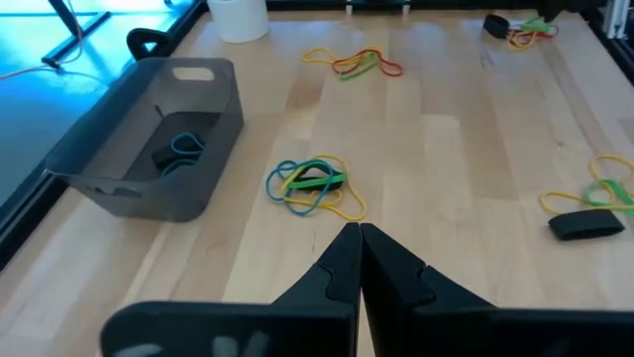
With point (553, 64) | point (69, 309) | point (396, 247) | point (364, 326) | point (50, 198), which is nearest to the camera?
point (396, 247)

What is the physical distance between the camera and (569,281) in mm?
280

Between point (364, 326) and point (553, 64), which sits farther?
point (553, 64)

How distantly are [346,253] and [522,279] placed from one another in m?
0.28

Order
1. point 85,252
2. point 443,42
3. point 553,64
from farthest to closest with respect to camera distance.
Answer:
point 443,42 > point 553,64 > point 85,252

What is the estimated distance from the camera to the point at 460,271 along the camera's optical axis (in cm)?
29.4

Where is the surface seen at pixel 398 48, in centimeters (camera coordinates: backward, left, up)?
(-53.5, -13.2, 22.4)

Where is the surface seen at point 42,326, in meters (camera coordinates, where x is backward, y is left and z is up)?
(-0.288, 0.252, -0.131)

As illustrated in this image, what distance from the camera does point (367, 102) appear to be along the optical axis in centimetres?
45.2

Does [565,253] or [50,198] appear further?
[50,198]

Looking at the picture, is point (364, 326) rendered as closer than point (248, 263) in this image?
Yes

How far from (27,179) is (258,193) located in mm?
290

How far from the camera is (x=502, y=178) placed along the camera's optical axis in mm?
354

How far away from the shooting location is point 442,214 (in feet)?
1.09

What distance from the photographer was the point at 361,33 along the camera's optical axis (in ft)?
1.88

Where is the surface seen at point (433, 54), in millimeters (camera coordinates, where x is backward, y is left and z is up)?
(-517, -184, 207)

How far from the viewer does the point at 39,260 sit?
330 mm

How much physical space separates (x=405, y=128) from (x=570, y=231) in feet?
0.68

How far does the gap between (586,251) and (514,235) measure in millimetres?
62

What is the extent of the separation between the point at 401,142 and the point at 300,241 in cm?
18.0

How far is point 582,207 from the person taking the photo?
12.78 inches

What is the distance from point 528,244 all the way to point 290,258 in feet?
0.75

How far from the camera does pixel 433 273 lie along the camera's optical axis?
70 mm
